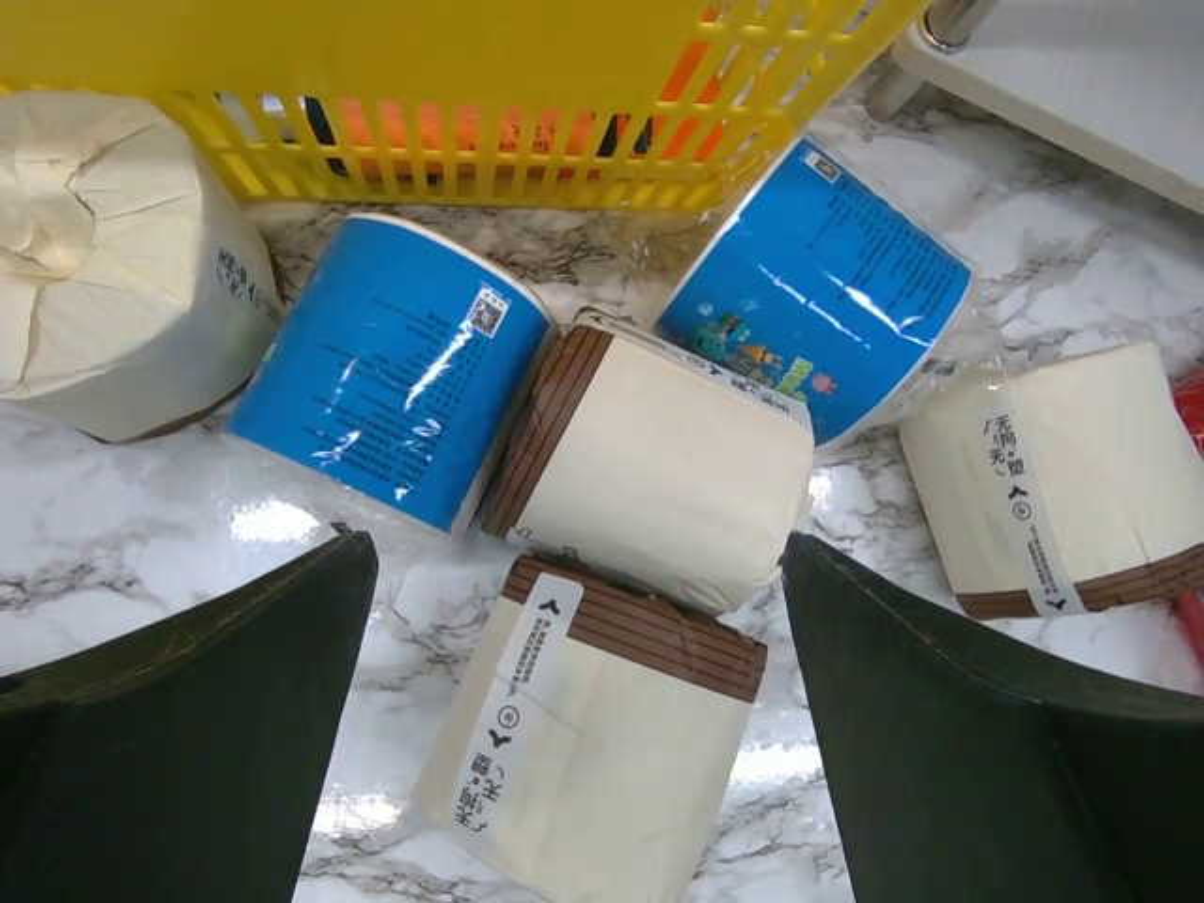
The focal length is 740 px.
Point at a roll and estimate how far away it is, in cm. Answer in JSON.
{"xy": [1060, 471], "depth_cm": 31.7}
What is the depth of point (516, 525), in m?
0.29
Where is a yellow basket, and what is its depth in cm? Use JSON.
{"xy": [642, 104], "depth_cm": 28.7}
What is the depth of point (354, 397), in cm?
26.5
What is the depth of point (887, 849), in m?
0.10
